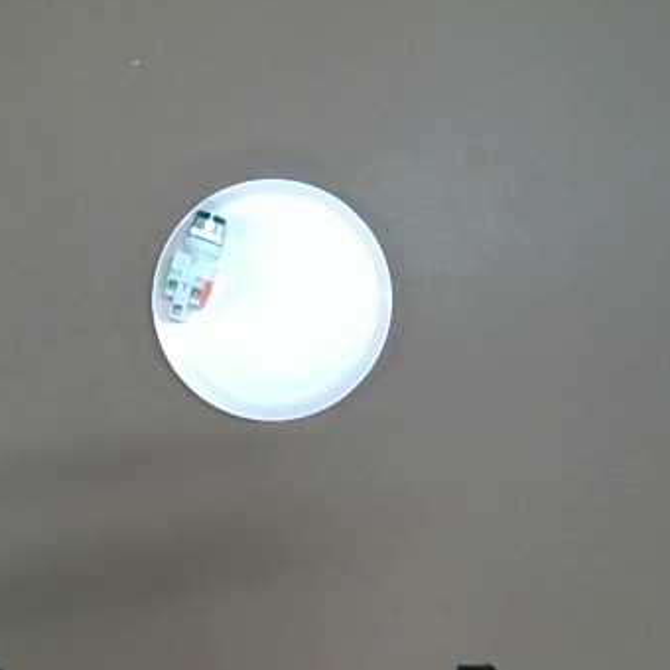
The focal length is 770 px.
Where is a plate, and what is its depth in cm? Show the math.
Pixel: (288, 334)
Endpoints: (271, 180), (271, 420)
Size in pixels = 420 - 180 = 240 px
True size: about 18.5 cm
Distance from the camera = focal length * true size / size in pixels = 770 * 18.5 / 240 = 59.4 cm
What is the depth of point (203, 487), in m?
0.622
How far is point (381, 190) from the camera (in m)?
0.592
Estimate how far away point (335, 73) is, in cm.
58.2
